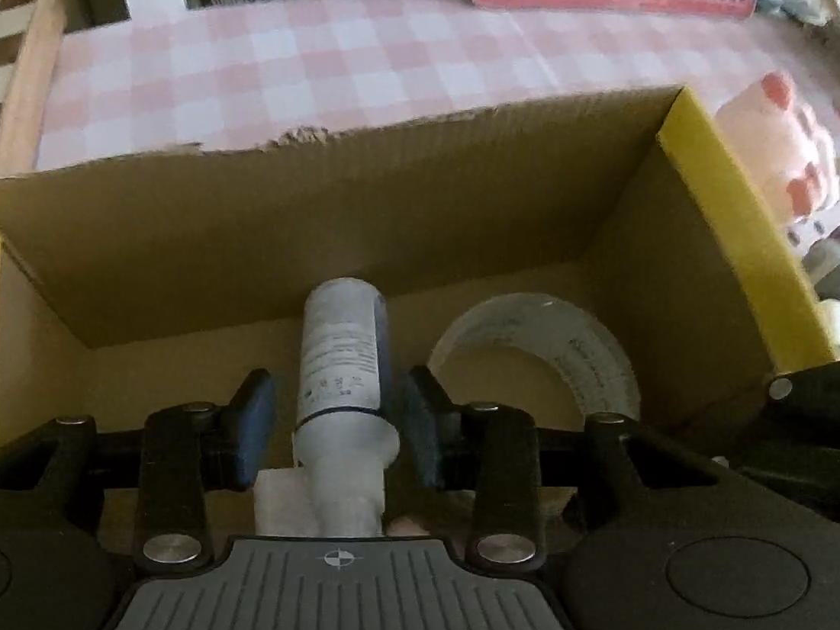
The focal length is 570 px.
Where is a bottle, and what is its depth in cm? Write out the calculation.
Pixel: (344, 351)
Edge pixels: (297, 407), (382, 407)
Size in the image = 382 - 297 = 85 px
Physical size ≈ 2.7 cm
Distance from the camera = focal length * physical size / size in the image = 570 * 2.7 / 85 = 18.1 cm
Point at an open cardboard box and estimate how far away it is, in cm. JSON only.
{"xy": [310, 207], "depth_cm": 17.6}
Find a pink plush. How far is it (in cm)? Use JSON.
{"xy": [790, 153], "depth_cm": 23.2}
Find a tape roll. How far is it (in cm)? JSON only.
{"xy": [539, 351], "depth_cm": 23.1}
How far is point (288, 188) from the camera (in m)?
0.17
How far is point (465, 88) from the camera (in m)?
0.33
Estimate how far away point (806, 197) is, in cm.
22.8
